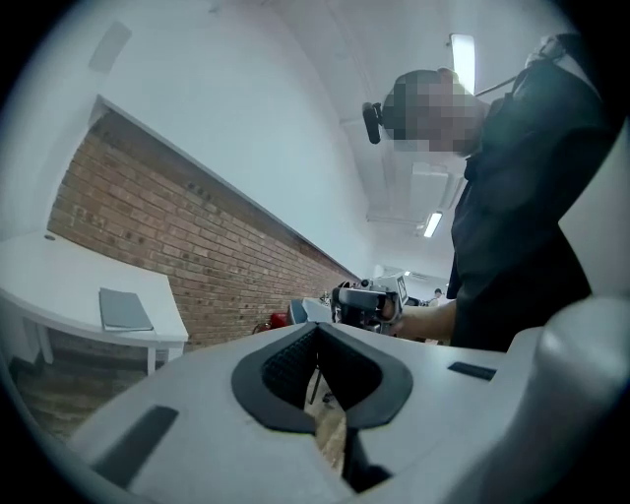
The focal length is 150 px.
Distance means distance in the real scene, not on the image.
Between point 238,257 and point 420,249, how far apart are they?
15.808ft

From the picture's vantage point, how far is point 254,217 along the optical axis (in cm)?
116.5

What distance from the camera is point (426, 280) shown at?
4.137m

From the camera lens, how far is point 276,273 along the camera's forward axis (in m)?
1.491

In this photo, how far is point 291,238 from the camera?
1616 millimetres

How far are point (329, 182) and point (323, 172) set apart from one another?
186mm

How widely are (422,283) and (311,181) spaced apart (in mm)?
4901

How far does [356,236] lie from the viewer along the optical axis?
3.114 metres

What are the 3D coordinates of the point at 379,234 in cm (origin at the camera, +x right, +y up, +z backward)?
(211.2, 47.7, -465.5)

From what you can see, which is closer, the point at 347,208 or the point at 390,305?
the point at 390,305

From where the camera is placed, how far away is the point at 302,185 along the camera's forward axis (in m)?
1.378

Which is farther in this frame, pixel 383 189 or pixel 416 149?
pixel 383 189

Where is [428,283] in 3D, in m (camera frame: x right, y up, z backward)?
(3.722, -1.148, -4.120)

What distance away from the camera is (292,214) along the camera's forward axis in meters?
1.342

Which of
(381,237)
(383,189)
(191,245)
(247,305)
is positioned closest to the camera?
(191,245)

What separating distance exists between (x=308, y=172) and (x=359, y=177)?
178.9 centimetres

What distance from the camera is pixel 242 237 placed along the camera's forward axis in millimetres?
1109

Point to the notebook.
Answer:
(124,310)

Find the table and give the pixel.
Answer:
(59, 286)
